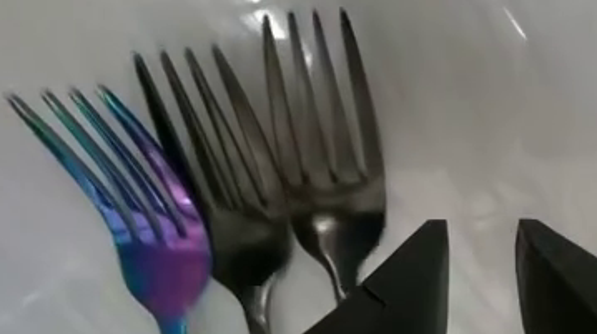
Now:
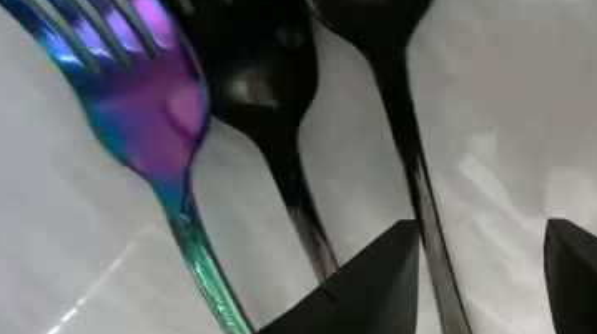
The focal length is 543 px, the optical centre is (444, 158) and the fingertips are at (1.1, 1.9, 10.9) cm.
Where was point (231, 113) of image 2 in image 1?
[223, 274]
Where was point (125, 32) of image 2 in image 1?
[166, 219]
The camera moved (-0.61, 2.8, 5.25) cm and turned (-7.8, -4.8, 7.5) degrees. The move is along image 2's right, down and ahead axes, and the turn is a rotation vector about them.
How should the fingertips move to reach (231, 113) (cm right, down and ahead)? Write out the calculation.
Same point in image 1: (223, 274)
Lens distortion: small
Without the rotation = (223, 274) rotated by (7.8, 4.8, -7.5) degrees = (290, 220)
Shift in y = 220 - 113 = 107 px
Pixels from centre = 220 - 158 = 62 px
Depth = (focal length × move down - pixels from centre × move ahead) / shift = (543 × 2.8 - 62 × 5.25) / 107 = (1520.4 - 325.5) / 107 = 1194.9 / 107 = 11.2 cm
Right of the camera = (x - centre x) × depth / focal length = (231 - 444) × 11.2 / 543 = -4.4 cm
Down from the camera = (y - centre y) × depth / focal length = (113 - 158) × 11.2 / 543 = -0.9 cm
From the fingertips = (right, down, depth) - fingertips = (-4.4, -0.9, 11.2) - (1.1, 1.9, 10.9) = (-5.5, -2.8, 0.3) cm
Is that point where the fingertips would close? no
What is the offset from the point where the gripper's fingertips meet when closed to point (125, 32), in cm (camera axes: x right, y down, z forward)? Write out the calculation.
Same point in image 1: (166, 219)
Lens distortion: small
Without the rotation = (166, 219) rotated by (7.8, 4.8, -7.5) degrees = (229, 175)
Shift in y = 175 - 32 = 143 px
Pixels from centre = 175 - 158 = 17 px
Depth = (focal length × move down - pixels from centre × move ahead) / shift = (543 × 2.8 - 17 × 5.25) / 143 = (1520.4 - 89.25) / 143 = 1431.15 / 143 = 10.0 cm
Right of the camera = (x - centre x) × depth / focal length = (125 - 444) × 10.0 / 543 = -5.9 cm
Down from the camera = (y - centre y) × depth / focal length = (32 - 158) × 10.0 / 543 = -2.3 cm
From the fingertips = (right, down, depth) - fingertips = (-5.9, -2.3, 10.0) - (1.1, 1.9, 10.9) = (-7.0, -4.2, -0.9) cm
Is that point where the fingertips would close? no
